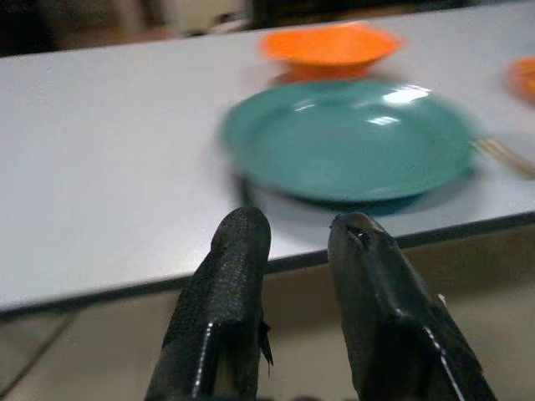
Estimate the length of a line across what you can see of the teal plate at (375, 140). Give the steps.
Physical span: about 22.0 cm
Edge pixels: (222, 146), (474, 137)
Span in pixels = sqrt((474 - 222)^2 + (146 - 137)^2) = 252 px
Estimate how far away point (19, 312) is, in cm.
22.7
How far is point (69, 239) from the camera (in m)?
0.270
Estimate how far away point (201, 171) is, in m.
0.321
